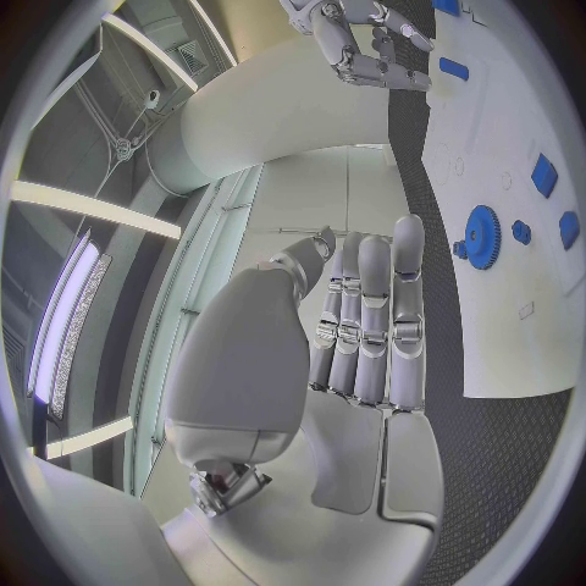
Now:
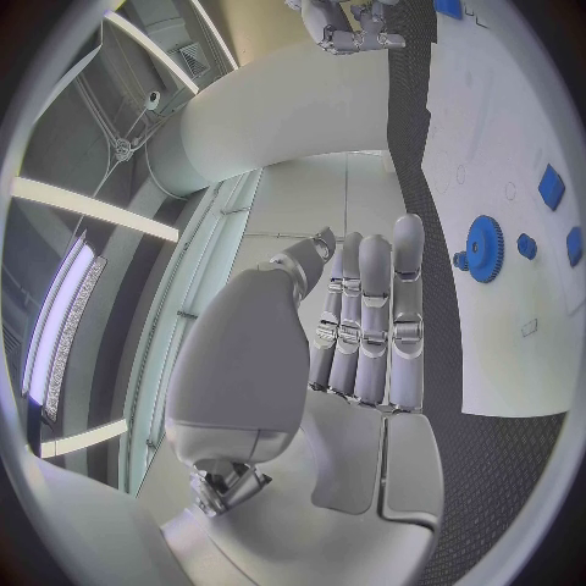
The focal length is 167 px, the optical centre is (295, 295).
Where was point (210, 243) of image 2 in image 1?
[212, 240]
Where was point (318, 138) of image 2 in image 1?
[318, 133]
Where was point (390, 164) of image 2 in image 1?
[391, 157]
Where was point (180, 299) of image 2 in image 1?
[183, 296]
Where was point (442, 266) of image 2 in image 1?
[442, 256]
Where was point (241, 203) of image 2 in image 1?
[242, 199]
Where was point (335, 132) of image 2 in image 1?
[335, 126]
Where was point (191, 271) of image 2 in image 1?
[193, 268]
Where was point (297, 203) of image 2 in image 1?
[298, 198]
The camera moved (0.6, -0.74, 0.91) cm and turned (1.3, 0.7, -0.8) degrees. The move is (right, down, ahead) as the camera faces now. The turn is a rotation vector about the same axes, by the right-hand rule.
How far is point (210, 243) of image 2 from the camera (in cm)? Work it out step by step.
Same point in image 1: (212, 240)
Lens distortion: too large to triangulate
Depth by eye ≈ 182.4 cm
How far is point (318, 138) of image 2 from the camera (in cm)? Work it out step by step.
Same point in image 1: (318, 133)
Lens distortion: small
Corrected for the turn = (318, 133) rotated by (-1.3, -0.7, 0.8) degrees = (318, 141)
Disparity in y = 141 − 138 = 3 px, too small to triangulate
Depth by eye ≈ 92.4 cm
